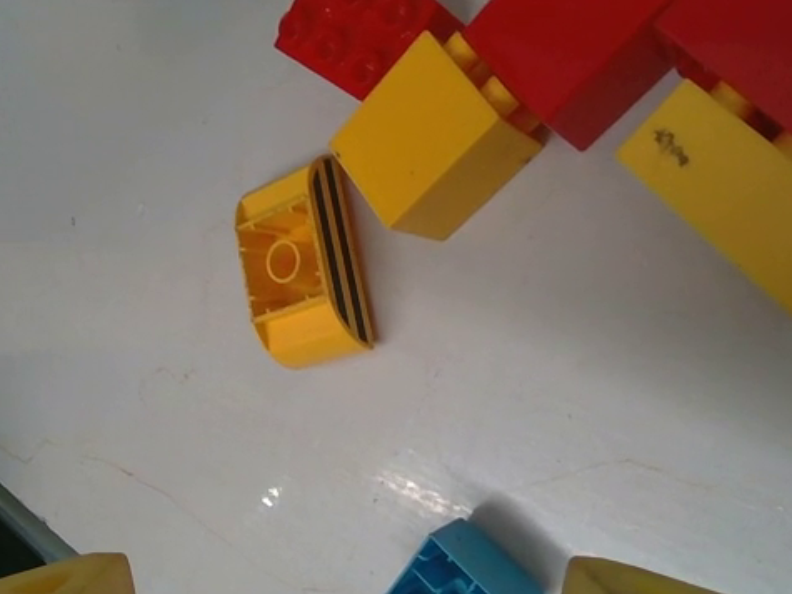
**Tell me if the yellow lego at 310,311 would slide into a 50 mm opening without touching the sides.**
Yep

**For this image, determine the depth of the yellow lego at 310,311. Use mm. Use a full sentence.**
Looking through the camera, the yellow lego at 310,311 is about 196 mm away.

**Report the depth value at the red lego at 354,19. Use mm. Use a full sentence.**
In camera coordinates, the red lego at 354,19 has a depth of 185 mm.

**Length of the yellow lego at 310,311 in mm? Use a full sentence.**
The estimated length of the yellow lego at 310,311 is 58 mm.

